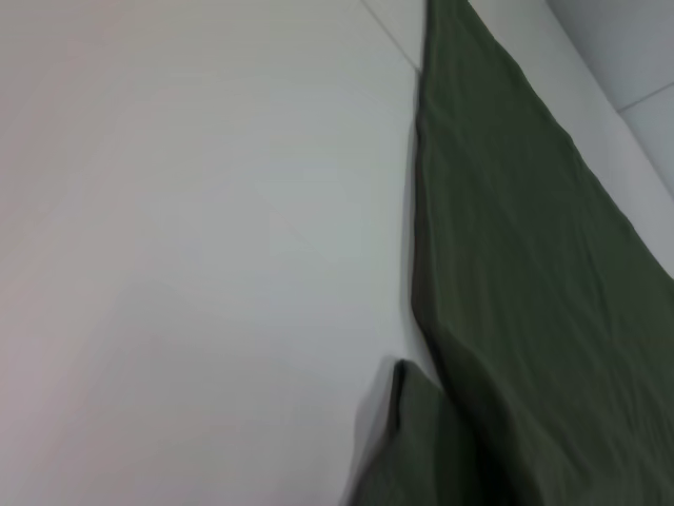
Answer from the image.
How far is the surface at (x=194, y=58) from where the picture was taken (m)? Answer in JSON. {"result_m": 0.238}
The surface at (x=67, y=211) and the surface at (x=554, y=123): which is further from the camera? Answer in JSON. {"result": "surface at (x=554, y=123)"}
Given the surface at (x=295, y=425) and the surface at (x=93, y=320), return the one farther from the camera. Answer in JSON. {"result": "surface at (x=295, y=425)"}
